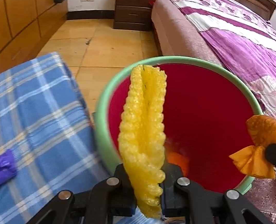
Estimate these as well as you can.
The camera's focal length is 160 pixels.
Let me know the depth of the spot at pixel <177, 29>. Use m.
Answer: About 0.795 m.
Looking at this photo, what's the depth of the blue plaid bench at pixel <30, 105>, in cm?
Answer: About 20.5 cm.
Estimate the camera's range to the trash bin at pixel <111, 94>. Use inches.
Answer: About 7.9 in.
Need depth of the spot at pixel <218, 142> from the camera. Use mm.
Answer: About 289 mm.
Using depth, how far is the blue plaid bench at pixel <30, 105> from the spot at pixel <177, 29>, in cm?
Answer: About 83.9 cm.
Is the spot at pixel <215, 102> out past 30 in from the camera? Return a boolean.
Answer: False
